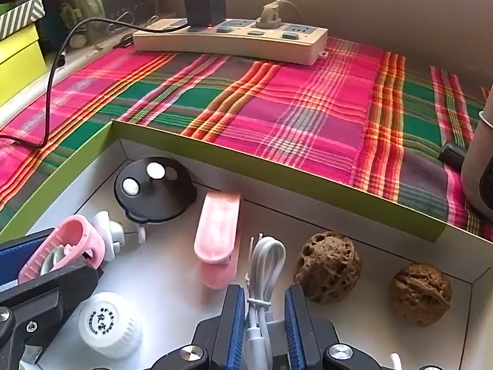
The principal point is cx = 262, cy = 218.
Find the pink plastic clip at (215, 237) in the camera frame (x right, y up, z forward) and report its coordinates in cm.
(-1.9, -0.8, 12.7)
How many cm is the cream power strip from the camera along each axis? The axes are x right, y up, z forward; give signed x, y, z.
(2.9, 18.1, 27.4)
